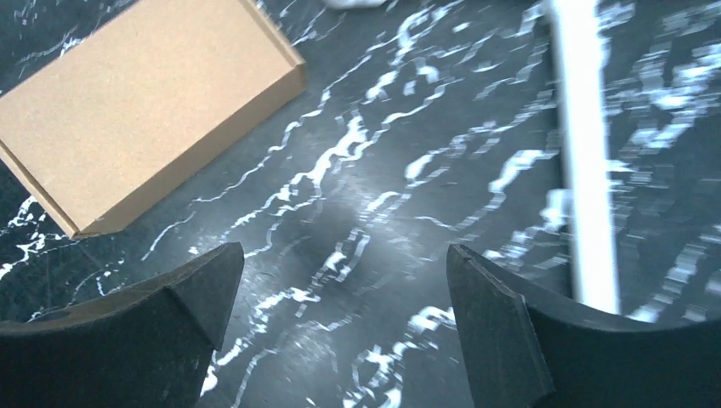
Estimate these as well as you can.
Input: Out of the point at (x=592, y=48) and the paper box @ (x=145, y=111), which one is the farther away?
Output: the point at (x=592, y=48)
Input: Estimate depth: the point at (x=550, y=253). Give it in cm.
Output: 31.7 cm
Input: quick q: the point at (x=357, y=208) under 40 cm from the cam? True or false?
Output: true
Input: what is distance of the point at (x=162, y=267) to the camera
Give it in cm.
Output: 28.3 cm
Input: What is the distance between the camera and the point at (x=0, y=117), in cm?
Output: 22.2 cm
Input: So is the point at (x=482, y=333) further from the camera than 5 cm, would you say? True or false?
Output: true
